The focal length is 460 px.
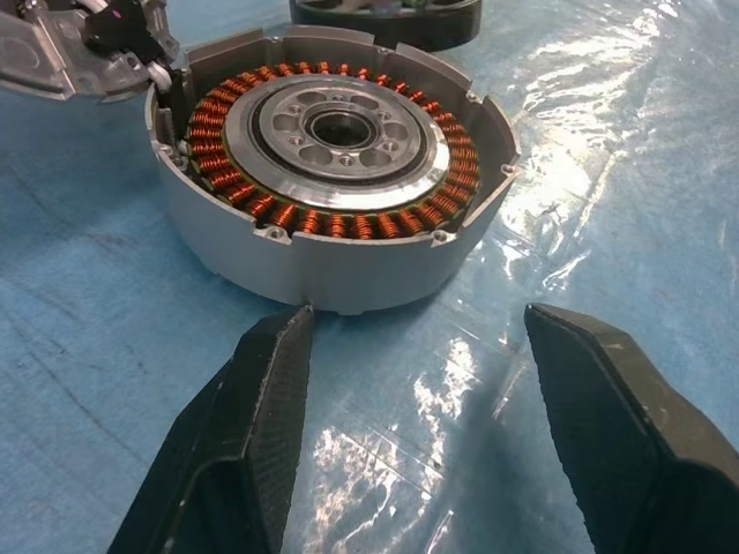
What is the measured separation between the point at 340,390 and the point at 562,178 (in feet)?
0.410

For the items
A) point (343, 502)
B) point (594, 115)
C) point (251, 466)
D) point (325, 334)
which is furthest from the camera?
point (594, 115)

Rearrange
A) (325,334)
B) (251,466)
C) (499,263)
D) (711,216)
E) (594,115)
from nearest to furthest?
(251,466) < (325,334) < (499,263) < (711,216) < (594,115)

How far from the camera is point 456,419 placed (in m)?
0.103

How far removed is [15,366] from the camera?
93mm

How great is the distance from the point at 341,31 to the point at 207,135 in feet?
0.203

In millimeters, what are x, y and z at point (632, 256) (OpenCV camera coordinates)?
(86, -10, 149)

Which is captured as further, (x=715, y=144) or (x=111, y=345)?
(x=715, y=144)

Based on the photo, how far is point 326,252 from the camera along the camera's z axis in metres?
0.094

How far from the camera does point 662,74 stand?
0.256m

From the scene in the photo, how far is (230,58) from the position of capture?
129 mm

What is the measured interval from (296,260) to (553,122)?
0.510ft

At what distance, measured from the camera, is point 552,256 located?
0.467 ft

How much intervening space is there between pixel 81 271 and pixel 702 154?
247 mm

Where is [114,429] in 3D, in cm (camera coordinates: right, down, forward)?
(-5.1, 2.9, 8.9)

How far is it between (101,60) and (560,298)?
0.429 ft

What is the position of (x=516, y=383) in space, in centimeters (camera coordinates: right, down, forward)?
(3.6, 2.4, 11.1)

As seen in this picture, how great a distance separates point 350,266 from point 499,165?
5.4cm

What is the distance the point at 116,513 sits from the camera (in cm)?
8.0

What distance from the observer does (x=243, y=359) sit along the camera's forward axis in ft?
0.261

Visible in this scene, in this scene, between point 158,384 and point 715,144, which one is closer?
point 158,384

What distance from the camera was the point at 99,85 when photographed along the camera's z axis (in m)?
0.095
